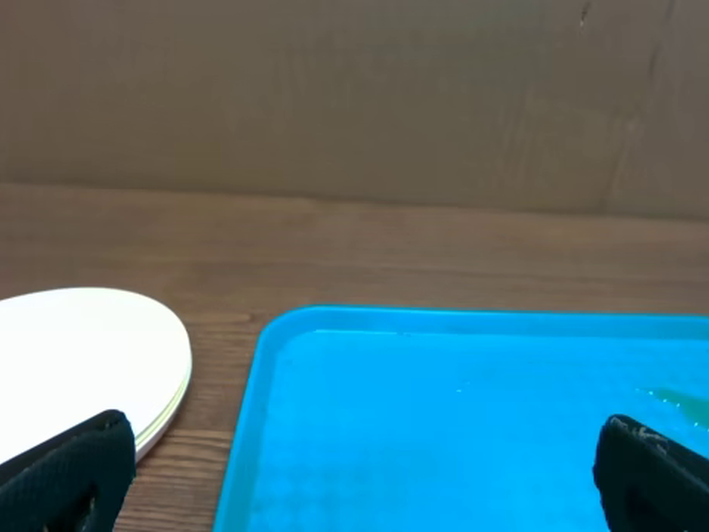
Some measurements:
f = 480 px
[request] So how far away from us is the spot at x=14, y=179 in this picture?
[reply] 62.3 centimetres.
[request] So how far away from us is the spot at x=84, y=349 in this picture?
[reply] 34.4 centimetres.
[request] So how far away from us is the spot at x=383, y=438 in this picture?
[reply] 29.4 centimetres.
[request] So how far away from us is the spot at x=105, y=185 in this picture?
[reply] 62.0 centimetres.
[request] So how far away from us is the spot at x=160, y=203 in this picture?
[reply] 57.5 centimetres.
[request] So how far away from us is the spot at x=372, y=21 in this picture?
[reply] 50.7 centimetres.
